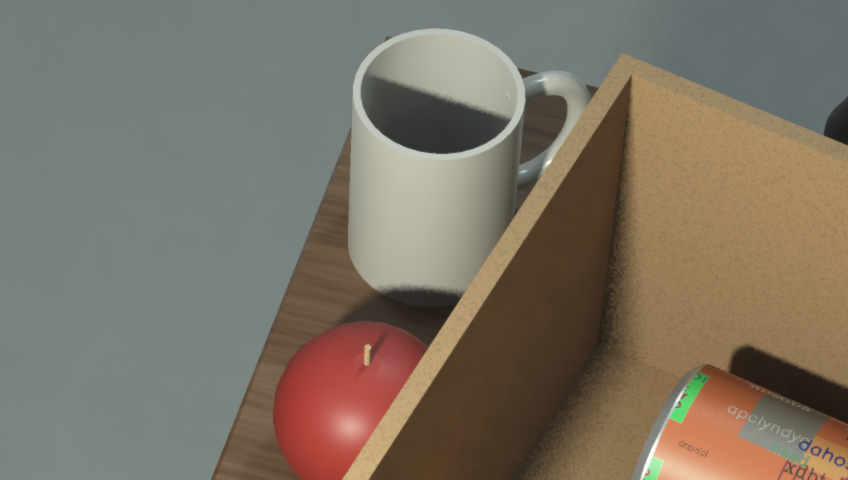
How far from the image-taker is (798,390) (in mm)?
1415

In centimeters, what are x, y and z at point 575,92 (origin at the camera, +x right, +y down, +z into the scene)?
(6.2, -6.0, 144.7)

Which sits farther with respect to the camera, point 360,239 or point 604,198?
point 360,239

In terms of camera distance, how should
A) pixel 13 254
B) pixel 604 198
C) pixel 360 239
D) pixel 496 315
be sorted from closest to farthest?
pixel 496 315, pixel 604 198, pixel 360 239, pixel 13 254

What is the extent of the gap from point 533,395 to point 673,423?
0.224 ft

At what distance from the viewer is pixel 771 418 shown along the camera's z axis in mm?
1346

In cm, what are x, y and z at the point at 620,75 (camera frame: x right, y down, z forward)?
(7.3, -6.1, 132.5)

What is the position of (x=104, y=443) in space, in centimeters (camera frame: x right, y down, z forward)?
(-22.0, 14.0, 245.1)

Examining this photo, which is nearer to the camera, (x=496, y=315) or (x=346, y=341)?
(x=496, y=315)

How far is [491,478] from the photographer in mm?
1378

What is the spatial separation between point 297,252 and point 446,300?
1100 mm

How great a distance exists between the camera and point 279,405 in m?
1.38

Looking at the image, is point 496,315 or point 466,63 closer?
point 496,315

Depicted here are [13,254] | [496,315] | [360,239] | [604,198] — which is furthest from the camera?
[13,254]

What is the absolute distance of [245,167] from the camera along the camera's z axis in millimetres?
2608

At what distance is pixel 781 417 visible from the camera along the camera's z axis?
134.7 cm

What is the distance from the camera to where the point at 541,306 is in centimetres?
134.0

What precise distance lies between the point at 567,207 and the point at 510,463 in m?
0.13

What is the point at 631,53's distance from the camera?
2.69 meters

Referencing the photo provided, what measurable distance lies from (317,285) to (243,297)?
106.5 centimetres

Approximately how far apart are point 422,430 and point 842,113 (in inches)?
10.53

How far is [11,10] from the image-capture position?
2694 millimetres
